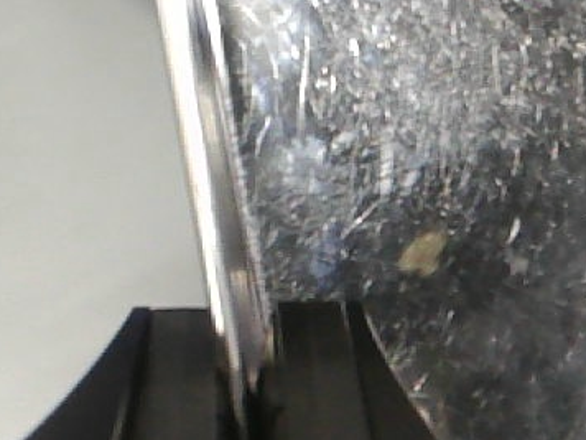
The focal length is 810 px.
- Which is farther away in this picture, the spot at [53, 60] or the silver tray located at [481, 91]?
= spot at [53, 60]
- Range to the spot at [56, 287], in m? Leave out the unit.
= 1.427
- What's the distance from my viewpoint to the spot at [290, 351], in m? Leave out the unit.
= 0.107
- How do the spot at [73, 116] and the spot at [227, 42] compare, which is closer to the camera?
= spot at [227, 42]
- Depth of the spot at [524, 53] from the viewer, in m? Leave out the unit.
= 0.203
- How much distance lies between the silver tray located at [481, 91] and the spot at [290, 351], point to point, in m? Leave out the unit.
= 0.113
